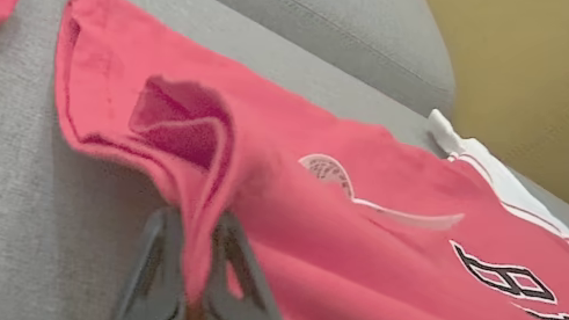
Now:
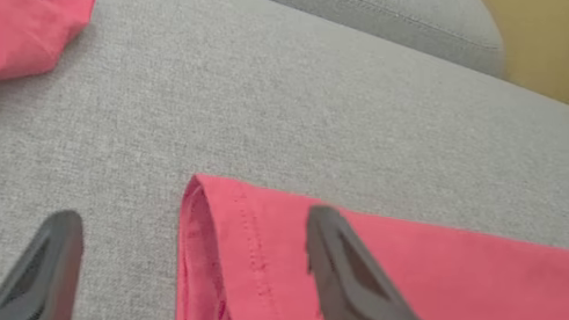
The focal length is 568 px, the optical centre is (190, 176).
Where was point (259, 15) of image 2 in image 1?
[214, 29]
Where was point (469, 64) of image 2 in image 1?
[420, 102]
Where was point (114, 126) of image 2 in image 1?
[14, 156]
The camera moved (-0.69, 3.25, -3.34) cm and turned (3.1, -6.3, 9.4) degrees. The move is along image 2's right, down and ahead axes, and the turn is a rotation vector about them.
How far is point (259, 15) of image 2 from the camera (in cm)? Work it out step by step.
Same point in image 1: (214, 29)
Lens distortion: small
With the camera's turn undone = (214, 29) rotated by (-3.1, 6.3, -9.4) degrees = (254, 53)
Parallax in y = 53 − 15 = 38 px
Pixels from centre = 53 − 176 = -123 px
Depth = (focal length × move down − pixels from centre × move ahead) ÷ parallax = (568 × 3.25 − (-123) × (-3.34)) ÷ 38 = (1846 − 410.82) ÷ 38 = 1435.18 ÷ 38 = 37.8 cm
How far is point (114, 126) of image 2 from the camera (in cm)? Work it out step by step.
Same point in image 1: (14, 156)
Lens distortion: small
With the camera's turn undone = (14, 156) rotated by (-3.1, 6.3, -9.4) degrees = (82, 210)
Parallax in y = 210 − 126 = 84 px
Pixels from centre = 210 − 176 = 34 px
Depth = (focal length × move down − pixels from centre × move ahead) ÷ parallax = (568 × 3.25 − 34 × (-3.34)) ÷ 84 = (1846 − (-113.56)) ÷ 84 = 1959.56 ÷ 84 = 23.3 cm
